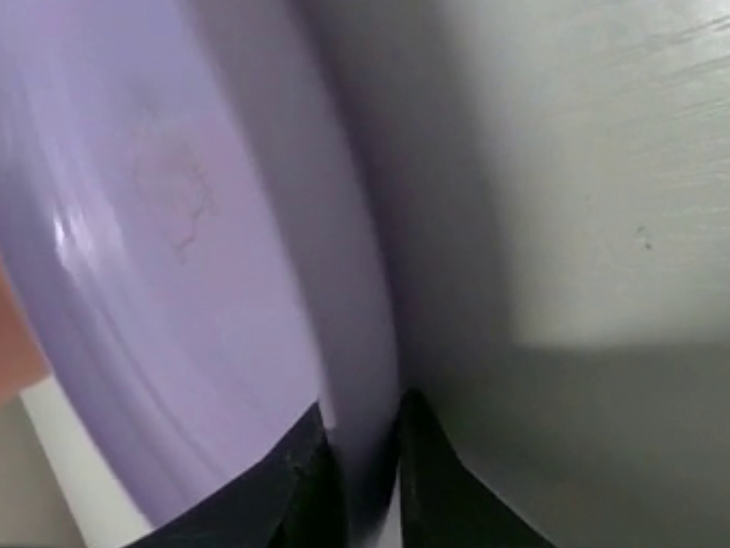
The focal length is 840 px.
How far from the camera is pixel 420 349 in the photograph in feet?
0.470

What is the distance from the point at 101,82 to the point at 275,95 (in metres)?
0.103

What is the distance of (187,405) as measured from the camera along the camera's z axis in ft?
0.761

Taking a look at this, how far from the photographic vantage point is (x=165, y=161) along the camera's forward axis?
0.191 meters

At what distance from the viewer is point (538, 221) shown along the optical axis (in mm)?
109

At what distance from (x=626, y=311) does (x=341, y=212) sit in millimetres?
41

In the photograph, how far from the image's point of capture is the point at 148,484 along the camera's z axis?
24.8cm

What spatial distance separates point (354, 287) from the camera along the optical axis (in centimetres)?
11.9

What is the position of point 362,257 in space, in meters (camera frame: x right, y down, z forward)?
(0.000, -0.002, 0.121)

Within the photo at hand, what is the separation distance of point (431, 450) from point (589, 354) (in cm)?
2.5

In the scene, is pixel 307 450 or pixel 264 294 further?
pixel 264 294

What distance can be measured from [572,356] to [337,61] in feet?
0.194

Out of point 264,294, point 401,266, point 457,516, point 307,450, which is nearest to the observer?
point 457,516

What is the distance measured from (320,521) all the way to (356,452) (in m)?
0.019

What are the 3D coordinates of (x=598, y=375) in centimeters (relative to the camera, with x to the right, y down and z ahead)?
(3.1, 1.3, 10.9)

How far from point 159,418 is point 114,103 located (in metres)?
0.094

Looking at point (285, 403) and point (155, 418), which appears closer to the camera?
point (285, 403)

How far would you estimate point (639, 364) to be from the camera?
0.103 m

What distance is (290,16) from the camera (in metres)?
0.117

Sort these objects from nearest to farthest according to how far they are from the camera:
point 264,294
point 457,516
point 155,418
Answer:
point 457,516 → point 264,294 → point 155,418

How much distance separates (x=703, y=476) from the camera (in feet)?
0.328

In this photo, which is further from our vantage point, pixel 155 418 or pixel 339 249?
pixel 155 418

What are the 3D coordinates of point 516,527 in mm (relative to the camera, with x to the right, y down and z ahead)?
(16, 26, 85)
